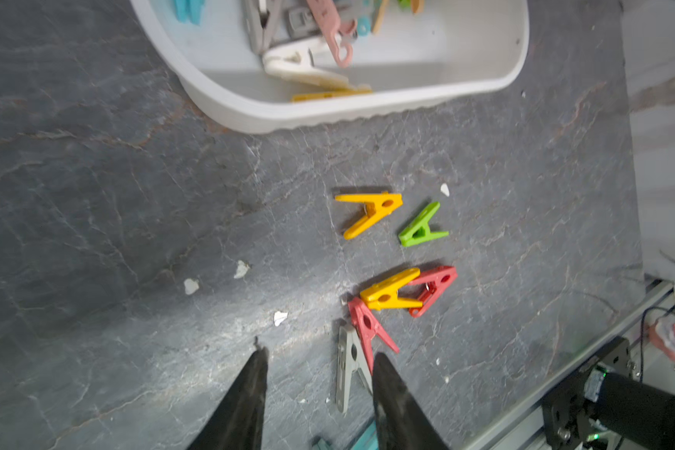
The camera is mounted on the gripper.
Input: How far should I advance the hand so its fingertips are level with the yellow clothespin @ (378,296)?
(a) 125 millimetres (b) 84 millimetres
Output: (b)
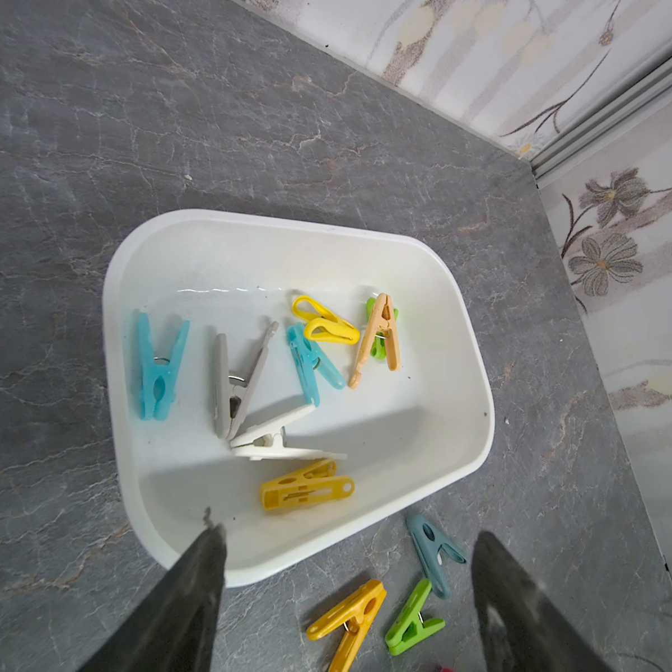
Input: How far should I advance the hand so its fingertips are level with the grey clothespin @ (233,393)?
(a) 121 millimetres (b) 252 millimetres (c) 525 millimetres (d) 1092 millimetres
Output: (a)
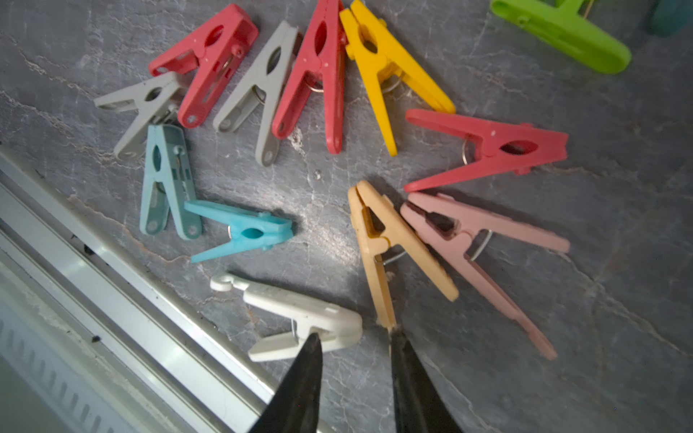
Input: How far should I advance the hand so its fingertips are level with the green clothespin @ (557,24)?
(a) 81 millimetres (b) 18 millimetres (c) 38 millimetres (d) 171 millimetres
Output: (c)
